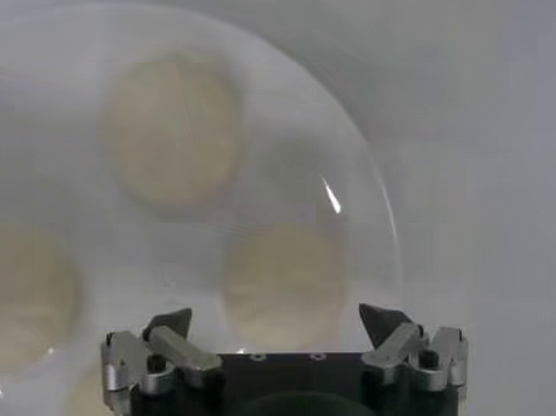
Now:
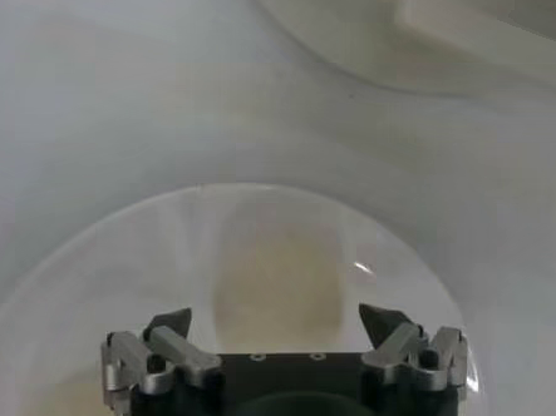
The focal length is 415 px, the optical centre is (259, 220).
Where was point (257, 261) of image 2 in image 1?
[145, 95]
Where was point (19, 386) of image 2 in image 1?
out of view
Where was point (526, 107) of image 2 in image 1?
out of view
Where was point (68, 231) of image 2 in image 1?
out of view
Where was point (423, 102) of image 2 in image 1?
out of view
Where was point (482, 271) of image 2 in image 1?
[384, 106]
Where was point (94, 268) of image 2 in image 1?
out of view
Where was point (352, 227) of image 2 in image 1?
[240, 53]
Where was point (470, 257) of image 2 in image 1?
[370, 93]
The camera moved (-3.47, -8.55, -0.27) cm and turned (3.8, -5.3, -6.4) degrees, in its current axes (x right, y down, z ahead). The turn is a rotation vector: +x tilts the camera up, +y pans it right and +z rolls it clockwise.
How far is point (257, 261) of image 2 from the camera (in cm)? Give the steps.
Same point in image 1: (145, 95)
Lens distortion: small
Corrected for the turn = (145, 95) rotated by (-3.8, 5.3, 6.4) degrees = (199, 117)
Parallax in y = 117 - 261 = -144 px
Pixels from centre = 117 - 220 = -103 px
Depth = (focal length × move down - pixels from centre × move ahead) / parallax = (415 × (-8.55) - (-103) × (-0.27)) / (-144) = (-3548.25 - 27.81) / (-144) = -3576.06 / (-144) = 24.8 cm
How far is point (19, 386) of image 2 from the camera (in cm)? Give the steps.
Same point in image 1: out of view, so can't triangulate
Depth ≈ 22.9 cm
